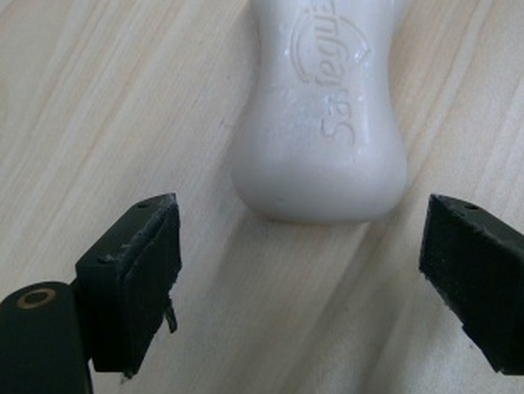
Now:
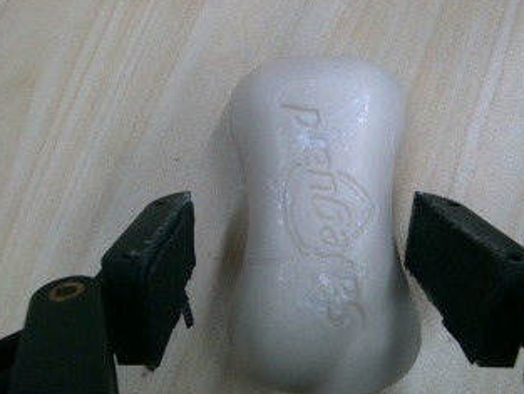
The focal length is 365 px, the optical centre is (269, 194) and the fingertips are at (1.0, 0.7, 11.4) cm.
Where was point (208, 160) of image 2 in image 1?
[229, 43]
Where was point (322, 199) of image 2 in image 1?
[325, 39]
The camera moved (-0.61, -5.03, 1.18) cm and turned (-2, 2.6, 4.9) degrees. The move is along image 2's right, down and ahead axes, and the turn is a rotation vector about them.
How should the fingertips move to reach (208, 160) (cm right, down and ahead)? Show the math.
Match in image 1: (229, 43)
Lens distortion: small
Without the rotation = (229, 43) rotated by (2, -2.6, -4.9) degrees = (198, 32)
Parallax in y = 32 - 160 = -128 px
Pixels from centre = 32 - 194 = -162 px
Depth = (focal length · move down - pixels from centre · move ahead) / parallax = (365 · (-5.03) - (-162) · 1.18) / (-128) = (-1835.95 - (-191.16)) / (-128) = -1644.79 / (-128) = 12.8 cm
Right of the camera = (x - centre x) · depth / focal length = (208 - 269) · 12.8 / 365 = -2.1 cm
Down from the camera = (y - centre y) · depth / focal length = (160 - 194) · 12.8 / 365 = -1.2 cm
Offset = (right, down, depth) - fingertips = (-2.1, -1.2, 12.8) - (1.0, 0.7, 11.4) = (-3.1, -1.9, 1.4) cm
Between the fingers? no
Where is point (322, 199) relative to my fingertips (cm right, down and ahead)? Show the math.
Match in image 1: (325, 39)
Lens distortion: small
Without the rotation = (325, 39) rotated by (2, -2.6, -4.9) degrees = (295, 21)
Parallax in y = 21 - 199 = -178 px
Pixels from centre = 21 - 194 = -173 px
Depth = (focal length · move down - pixels from centre · move ahead) / parallax = (365 · (-5.03) - (-173) · 1.18) / (-178) = (-1835.95 - (-204.14)) / (-178) = -1631.81 / (-178) = 9.2 cm
Right of the camera = (x - centre x) · depth / focal length = (322 - 269) · 9.2 / 365 = 1.3 cm
Down from the camera = (y - centre y) · depth / focal length = (199 - 194) · 9.2 / 365 = 0.1 cm
Offset = (right, down, depth) - fingertips = (1.3, 0.1, 9.2) - (1.0, 0.7, 11.4) = (0.3, -0.6, -2.2) cm
Between the fingers? maybe
